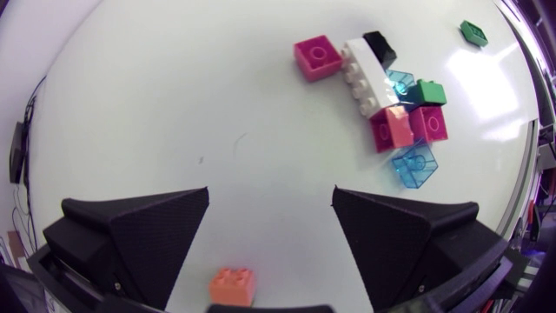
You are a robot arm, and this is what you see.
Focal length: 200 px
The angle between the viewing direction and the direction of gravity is 6°.
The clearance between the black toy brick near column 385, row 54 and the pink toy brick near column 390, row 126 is 1.5 in.
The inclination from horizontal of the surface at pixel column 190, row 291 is 0°.
